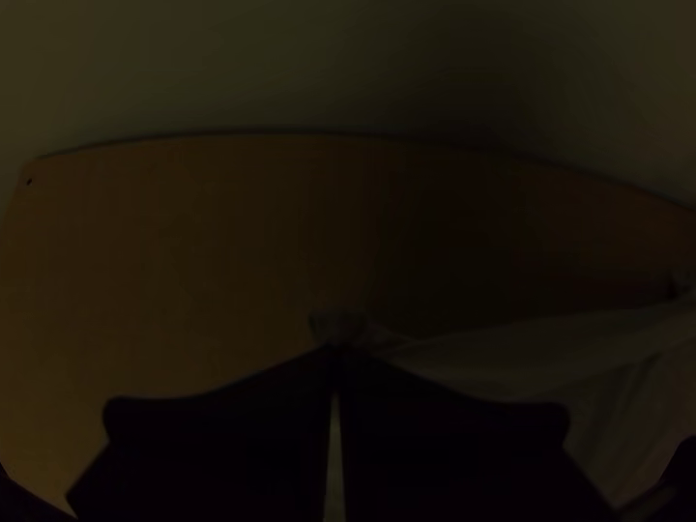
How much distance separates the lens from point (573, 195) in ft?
0.949

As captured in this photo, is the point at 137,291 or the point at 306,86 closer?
the point at 137,291

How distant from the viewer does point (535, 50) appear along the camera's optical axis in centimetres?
19.9

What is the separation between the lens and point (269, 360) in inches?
7.38

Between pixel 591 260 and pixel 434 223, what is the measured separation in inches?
6.78

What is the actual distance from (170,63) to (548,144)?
37.2 cm

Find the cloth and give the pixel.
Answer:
(511, 357)

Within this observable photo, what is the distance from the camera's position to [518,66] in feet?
0.711

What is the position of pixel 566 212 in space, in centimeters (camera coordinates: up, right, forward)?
(4.9, 21.7, 27.7)

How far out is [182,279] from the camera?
198 millimetres

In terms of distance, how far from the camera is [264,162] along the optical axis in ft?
0.797

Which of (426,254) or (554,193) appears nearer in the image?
(426,254)

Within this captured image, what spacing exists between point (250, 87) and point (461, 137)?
0.200 meters

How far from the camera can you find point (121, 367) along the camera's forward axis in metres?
0.168

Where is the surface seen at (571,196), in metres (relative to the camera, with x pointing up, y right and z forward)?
(0.068, 0.234, 0.288)

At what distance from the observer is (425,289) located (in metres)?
0.220

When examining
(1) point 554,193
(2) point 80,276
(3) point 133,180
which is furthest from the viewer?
(1) point 554,193

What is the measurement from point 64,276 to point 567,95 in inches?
18.04
